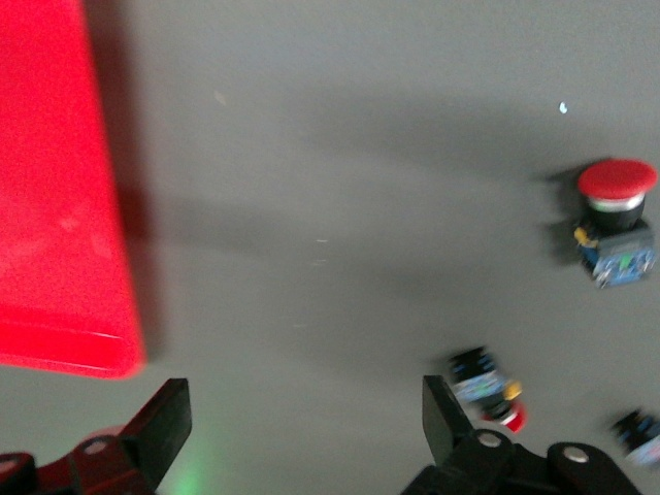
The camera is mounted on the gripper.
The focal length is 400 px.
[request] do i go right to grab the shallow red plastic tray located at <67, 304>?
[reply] No.
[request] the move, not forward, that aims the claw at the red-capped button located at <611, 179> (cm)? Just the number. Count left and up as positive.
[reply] [-17.4, 9.8]
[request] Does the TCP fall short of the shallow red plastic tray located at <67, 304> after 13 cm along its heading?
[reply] Yes.
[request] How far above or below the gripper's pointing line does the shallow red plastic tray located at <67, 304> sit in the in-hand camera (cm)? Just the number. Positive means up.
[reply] 0.1
